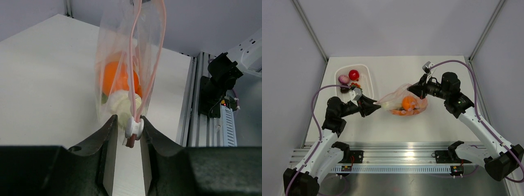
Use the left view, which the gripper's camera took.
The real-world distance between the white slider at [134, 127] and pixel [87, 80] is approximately 44.6 centimeters.
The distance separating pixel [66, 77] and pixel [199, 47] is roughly 62.6 centimeters.
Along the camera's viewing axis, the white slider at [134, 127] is 11.7 centimeters out.
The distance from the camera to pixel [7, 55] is 54.7 centimeters.
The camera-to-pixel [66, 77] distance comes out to 52.2 centimeters.
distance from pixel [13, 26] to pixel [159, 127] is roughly 67.2 centimeters
